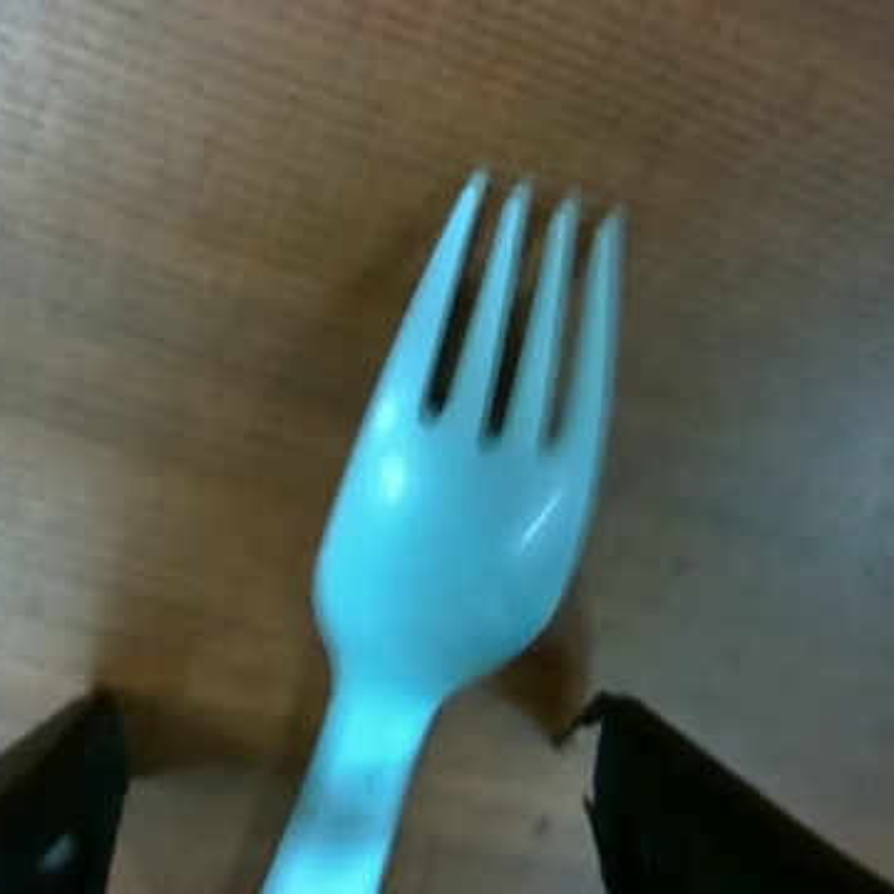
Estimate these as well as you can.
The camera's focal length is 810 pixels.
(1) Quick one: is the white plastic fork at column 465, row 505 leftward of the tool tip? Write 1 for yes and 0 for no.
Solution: 0
